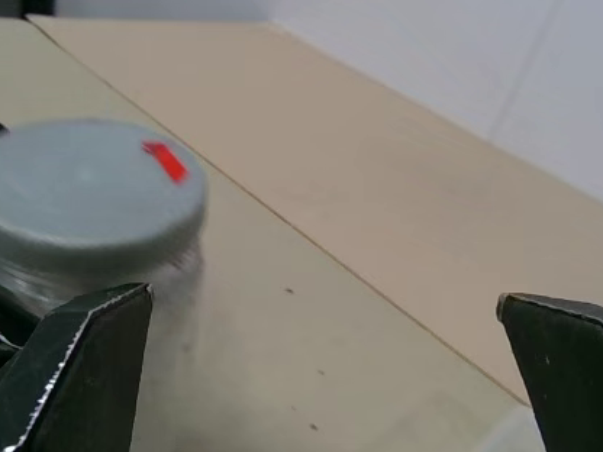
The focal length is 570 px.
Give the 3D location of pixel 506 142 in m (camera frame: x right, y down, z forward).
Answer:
(0.259, -0.105, 0.732)

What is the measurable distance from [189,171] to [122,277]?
0.04 m

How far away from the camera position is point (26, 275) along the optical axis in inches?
4.49

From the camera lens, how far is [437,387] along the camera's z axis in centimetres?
32.5

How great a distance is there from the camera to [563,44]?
0.67 meters

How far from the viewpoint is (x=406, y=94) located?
802 millimetres

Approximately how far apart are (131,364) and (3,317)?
0.163 ft

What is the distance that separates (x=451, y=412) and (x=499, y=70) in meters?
0.53

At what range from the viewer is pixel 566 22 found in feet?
2.18

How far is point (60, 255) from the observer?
0.11m

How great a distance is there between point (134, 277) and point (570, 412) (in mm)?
85

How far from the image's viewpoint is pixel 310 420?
10.89 inches

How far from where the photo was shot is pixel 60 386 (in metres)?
0.06

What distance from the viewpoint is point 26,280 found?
115 mm

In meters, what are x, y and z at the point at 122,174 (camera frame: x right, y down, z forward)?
(-0.042, -0.012, 0.134)

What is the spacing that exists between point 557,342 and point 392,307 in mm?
296

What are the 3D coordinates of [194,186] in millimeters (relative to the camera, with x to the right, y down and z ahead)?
(-26, -10, 137)
